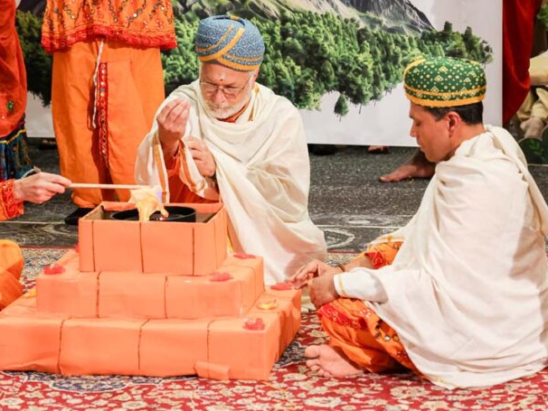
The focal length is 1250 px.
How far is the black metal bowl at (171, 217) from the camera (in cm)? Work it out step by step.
Edge pixels: (109, 213), (196, 213)
True size ≈ 26.2 cm
Size in pixels = 196 − 109 = 87 px
Depth = focal length × true size ÷ size in pixels = 1250 × 26.2 ÷ 87 = 376.4 cm
